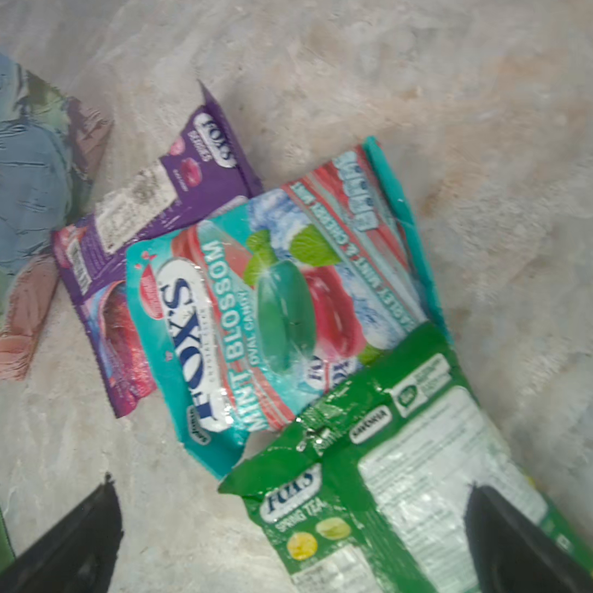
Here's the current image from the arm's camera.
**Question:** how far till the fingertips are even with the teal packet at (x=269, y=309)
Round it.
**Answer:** The remaining forward travel before the fingers are even with the teal packet at (x=269, y=309) is 0.10m.

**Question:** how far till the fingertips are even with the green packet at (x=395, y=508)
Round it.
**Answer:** The remaining forward travel before the fingers are even with the green packet at (x=395, y=508) is 0.04m.

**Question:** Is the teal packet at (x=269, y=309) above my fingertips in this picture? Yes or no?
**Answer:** Yes.

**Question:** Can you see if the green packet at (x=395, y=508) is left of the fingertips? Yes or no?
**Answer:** no

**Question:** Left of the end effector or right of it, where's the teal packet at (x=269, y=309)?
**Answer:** Measured against the claw, the teal packet at (x=269, y=309) lies left.

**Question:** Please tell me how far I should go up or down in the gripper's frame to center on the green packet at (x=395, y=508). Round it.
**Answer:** The up/down offset of the green packet at (x=395, y=508) from the tool axis, in the gripper's own frame, is 0.06m down.

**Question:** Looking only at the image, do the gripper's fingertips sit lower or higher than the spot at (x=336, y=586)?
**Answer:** The gripper's fingertips are higher in the image.

